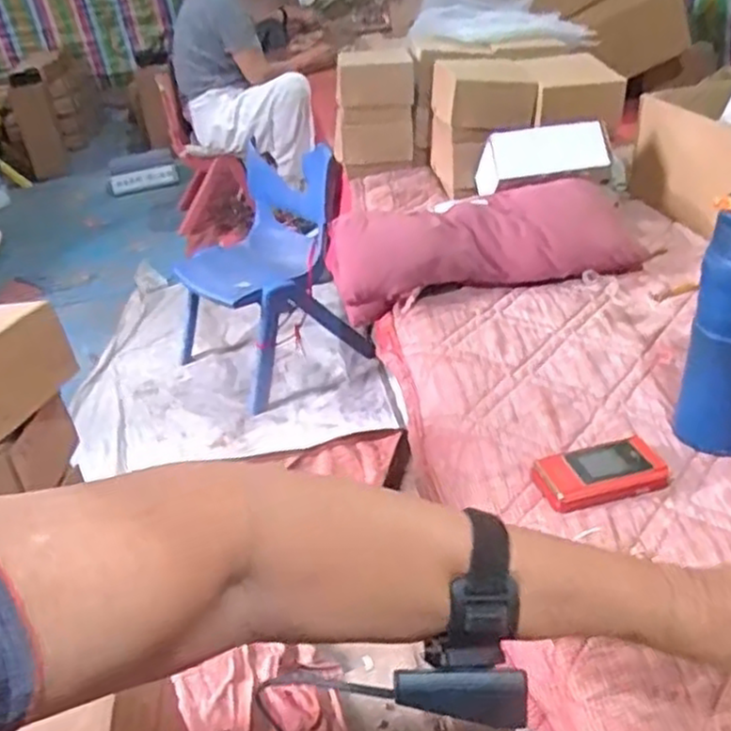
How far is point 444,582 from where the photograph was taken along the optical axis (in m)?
0.36

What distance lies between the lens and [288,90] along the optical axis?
2039 millimetres

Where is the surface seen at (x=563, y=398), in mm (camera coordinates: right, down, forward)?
(197, 33, 729)

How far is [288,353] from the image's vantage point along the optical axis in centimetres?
168.2

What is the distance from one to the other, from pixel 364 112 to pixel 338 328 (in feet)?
1.72

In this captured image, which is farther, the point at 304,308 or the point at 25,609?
the point at 304,308

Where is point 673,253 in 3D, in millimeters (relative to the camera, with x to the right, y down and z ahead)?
(407, -148, 977)

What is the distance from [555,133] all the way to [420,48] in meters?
0.34

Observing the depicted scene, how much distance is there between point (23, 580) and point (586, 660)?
373 mm

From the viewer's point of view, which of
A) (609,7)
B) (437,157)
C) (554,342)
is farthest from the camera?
(609,7)

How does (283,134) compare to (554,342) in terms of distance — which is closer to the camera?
(554,342)

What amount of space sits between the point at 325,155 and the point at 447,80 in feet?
0.95

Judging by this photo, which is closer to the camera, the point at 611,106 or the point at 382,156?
the point at 611,106

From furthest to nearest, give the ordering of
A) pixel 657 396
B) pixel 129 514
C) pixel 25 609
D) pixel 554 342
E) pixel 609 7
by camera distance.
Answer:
pixel 609 7
pixel 554 342
pixel 657 396
pixel 129 514
pixel 25 609

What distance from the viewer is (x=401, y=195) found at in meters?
1.21

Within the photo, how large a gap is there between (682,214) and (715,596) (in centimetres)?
83.1

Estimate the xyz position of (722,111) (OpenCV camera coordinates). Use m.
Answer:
(0.500, -0.356, 1.042)

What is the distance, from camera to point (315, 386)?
1642 millimetres

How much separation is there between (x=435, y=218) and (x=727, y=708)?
65.7cm

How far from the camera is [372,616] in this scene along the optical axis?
0.35 m

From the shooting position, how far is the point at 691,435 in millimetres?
659

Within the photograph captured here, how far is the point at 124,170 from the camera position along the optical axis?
2680 millimetres

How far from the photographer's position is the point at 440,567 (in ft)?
1.17
